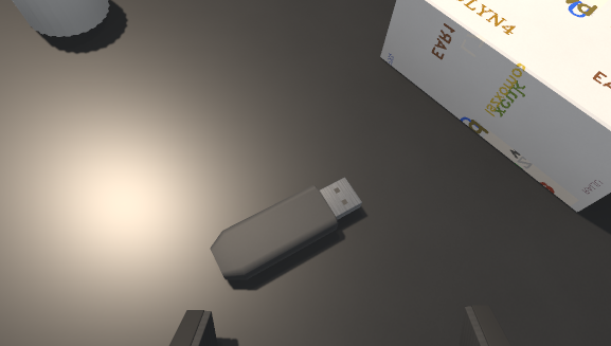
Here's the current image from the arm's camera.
Range to pixel column 441, row 278? Reply in plain English.
=> Its depth is about 14.1 cm.
Range to the plug seen at column 281, row 229? Reply in plain English.
=> Its depth is about 13.8 cm.
Range to the box seen at column 556, row 54? Reply in plain English.
=> Its depth is about 13.7 cm.
Range to pixel column 227, row 122? Reply in plain English.
=> Its depth is about 16.8 cm.
Range to pixel column 437, row 136? Reply in plain English.
=> Its depth is about 16.9 cm.
